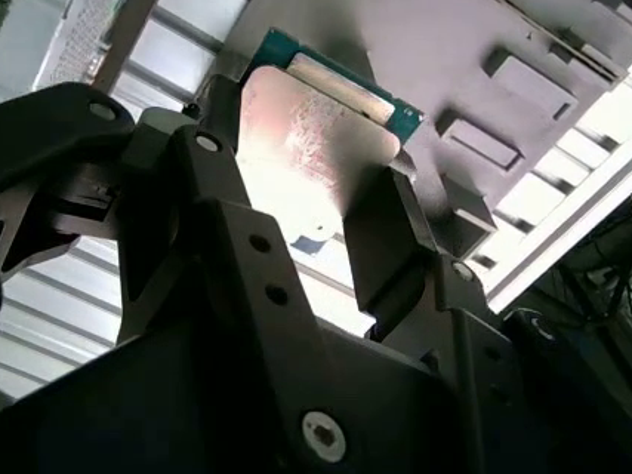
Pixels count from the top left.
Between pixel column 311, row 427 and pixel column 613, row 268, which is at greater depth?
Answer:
pixel column 613, row 268
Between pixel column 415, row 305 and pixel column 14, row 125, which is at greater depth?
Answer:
pixel column 415, row 305
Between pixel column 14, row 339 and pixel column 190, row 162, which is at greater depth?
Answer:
pixel column 14, row 339
